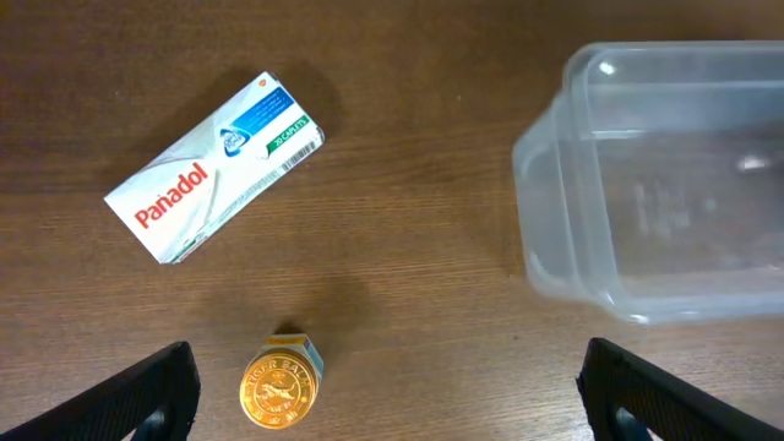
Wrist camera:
| vertical fingertip jog to the small gold-lidded jar located at <282, 379> in wrist frame | 9.0 cm down |
| fingertips → the white Panadol box located at <184, 195> | 18.4 cm |
| the small gold-lidded jar located at <282, 379> sideways distance from gripper | 5.6 cm to the left |
| TCP to the small gold-lidded jar located at <282, 379> along tool axis | 7.6 cm |
